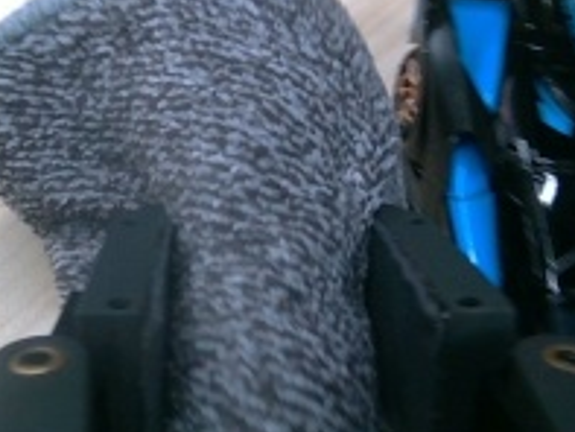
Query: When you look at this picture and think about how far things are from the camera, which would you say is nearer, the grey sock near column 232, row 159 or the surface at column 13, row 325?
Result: grey sock near column 232, row 159
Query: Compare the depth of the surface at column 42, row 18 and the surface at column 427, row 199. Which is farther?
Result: surface at column 427, row 199
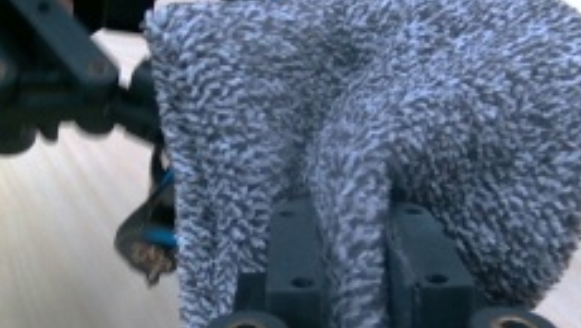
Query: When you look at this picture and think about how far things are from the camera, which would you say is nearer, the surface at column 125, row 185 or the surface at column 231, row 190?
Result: surface at column 231, row 190
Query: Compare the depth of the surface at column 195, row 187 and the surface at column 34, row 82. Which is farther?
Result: surface at column 34, row 82
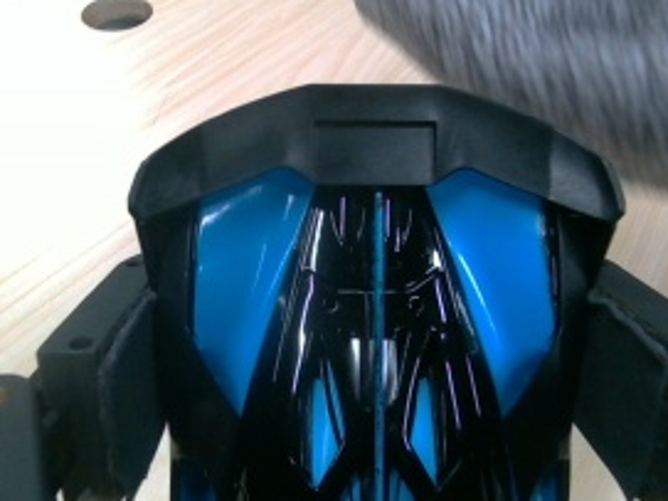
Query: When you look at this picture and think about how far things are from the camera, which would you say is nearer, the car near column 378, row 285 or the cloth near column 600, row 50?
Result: car
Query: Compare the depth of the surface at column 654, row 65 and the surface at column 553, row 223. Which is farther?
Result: surface at column 654, row 65
